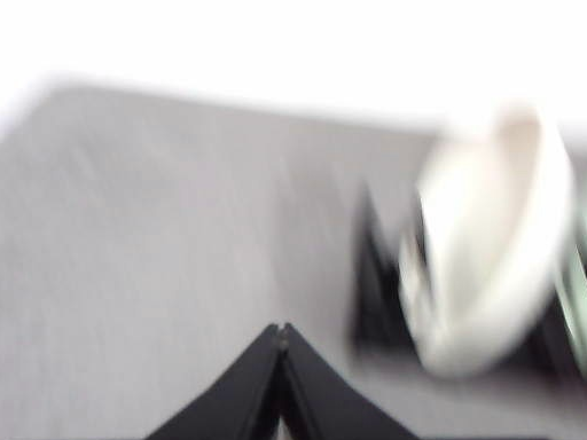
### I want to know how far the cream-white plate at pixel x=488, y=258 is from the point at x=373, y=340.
About 4.4 in

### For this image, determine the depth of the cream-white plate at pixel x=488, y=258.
About 15.7 in

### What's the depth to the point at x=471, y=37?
About 26.8 in

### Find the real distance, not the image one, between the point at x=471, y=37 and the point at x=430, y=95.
About 3.6 in

